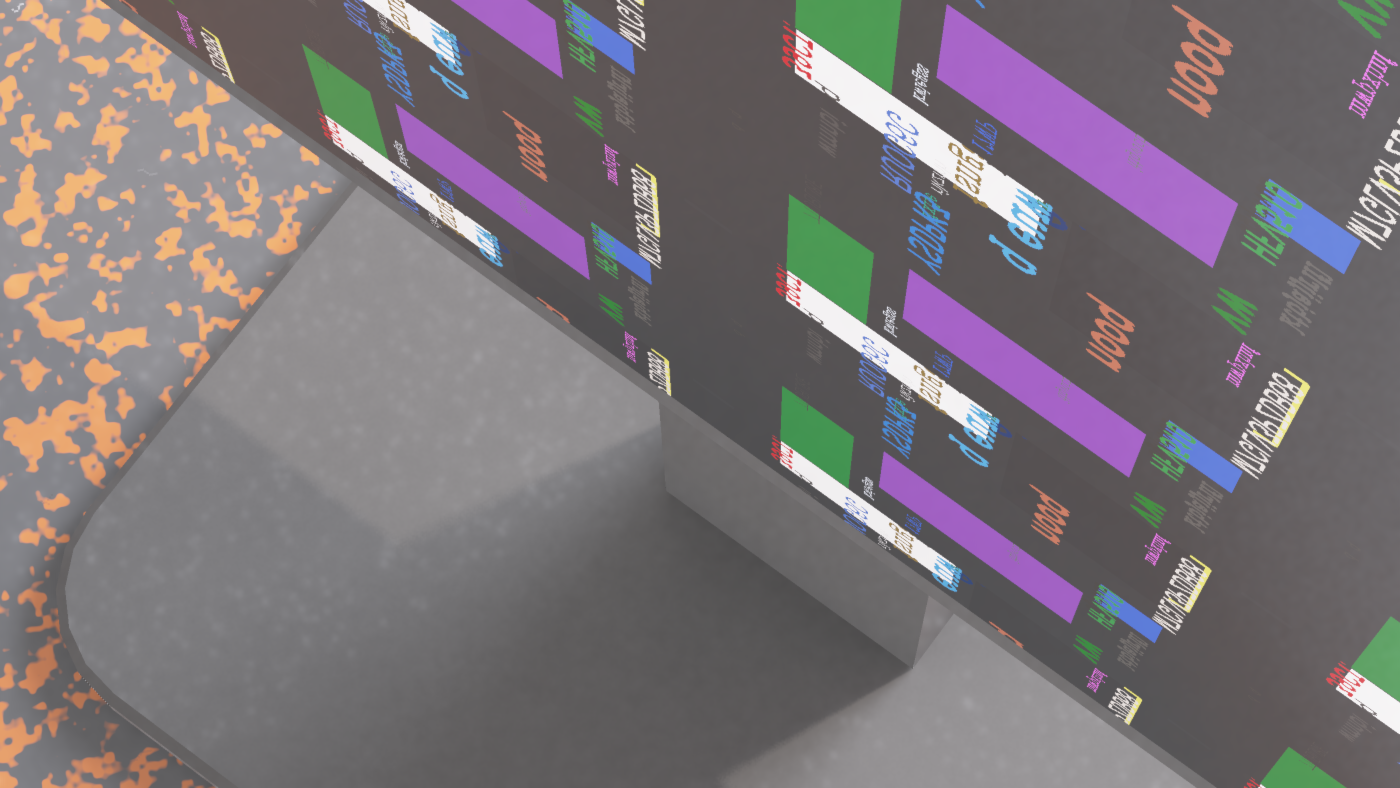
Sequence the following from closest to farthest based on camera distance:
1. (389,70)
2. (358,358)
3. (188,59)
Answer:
(389,70)
(188,59)
(358,358)

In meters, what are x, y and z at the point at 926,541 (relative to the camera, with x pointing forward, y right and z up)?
(0.547, 0.032, -0.021)

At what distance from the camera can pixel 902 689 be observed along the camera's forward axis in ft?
2.247

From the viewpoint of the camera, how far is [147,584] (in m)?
0.691

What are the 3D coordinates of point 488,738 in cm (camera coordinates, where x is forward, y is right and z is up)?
(68.3, -3.8, -6.1)

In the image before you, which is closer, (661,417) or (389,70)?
(389,70)

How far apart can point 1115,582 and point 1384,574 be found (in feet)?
0.267

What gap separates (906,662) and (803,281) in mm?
222

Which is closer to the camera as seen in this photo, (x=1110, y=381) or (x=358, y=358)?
(x=1110, y=381)

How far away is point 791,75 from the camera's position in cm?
40.6

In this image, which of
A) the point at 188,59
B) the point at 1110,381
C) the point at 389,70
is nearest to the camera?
the point at 1110,381

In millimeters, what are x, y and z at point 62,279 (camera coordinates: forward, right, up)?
(717, -119, 21)

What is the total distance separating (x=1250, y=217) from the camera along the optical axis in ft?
1.158

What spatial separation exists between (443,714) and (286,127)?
0.134 meters

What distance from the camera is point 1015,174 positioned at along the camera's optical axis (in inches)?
15.19

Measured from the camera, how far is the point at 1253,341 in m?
0.382

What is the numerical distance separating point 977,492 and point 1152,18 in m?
0.182

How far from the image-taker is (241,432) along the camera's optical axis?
69.9cm

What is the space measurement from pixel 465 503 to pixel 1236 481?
288mm

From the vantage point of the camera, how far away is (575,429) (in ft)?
2.290

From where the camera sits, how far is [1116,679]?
1.781ft

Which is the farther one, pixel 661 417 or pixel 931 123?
pixel 661 417

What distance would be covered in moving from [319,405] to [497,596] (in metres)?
0.048
